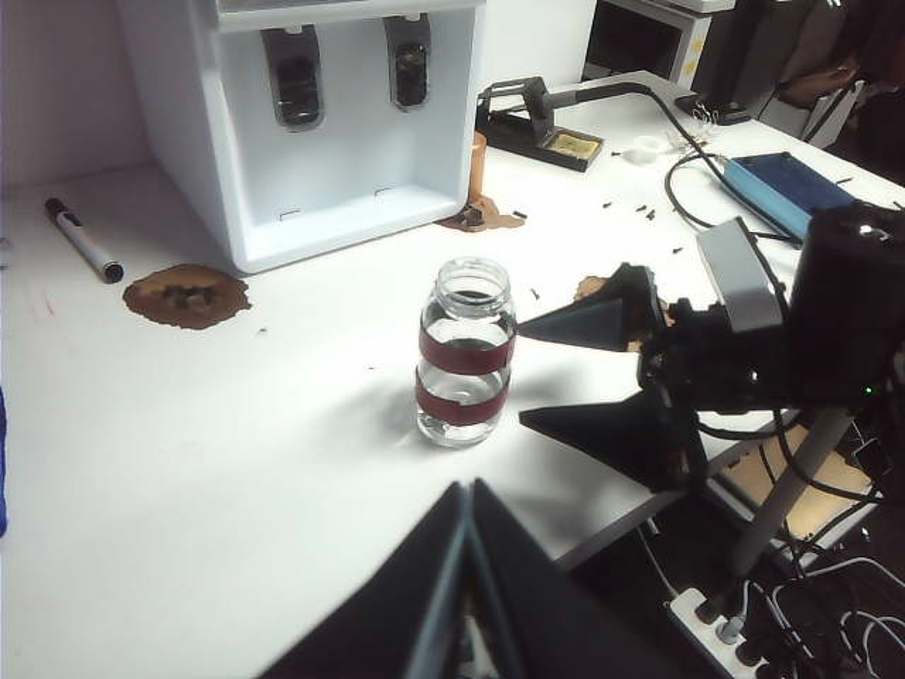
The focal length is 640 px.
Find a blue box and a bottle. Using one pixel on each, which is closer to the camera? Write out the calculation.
Blue box: pixel (793, 186), depth: about 73.0 cm
Bottle: pixel (464, 354), depth: about 39.2 cm
Compare the depths: 39.2 < 73.0
Closer to the camera: bottle
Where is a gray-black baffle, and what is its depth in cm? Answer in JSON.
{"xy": [407, 64], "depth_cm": 54.8}
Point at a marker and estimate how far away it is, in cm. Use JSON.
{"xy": [81, 238], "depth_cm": 60.6}
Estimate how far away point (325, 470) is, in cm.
44.0
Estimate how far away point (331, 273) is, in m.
0.601
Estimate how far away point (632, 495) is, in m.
0.439
